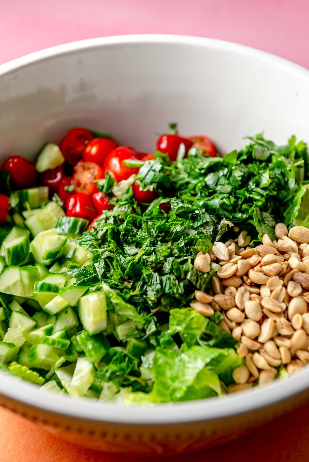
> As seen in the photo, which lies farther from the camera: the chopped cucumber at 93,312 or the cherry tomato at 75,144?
It's the cherry tomato.
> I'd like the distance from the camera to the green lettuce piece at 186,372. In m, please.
Estimated at 0.366 m.
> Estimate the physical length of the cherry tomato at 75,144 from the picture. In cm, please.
Looks like 2.8 cm.
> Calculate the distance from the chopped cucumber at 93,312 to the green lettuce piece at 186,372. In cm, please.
Approximately 6.5 cm.
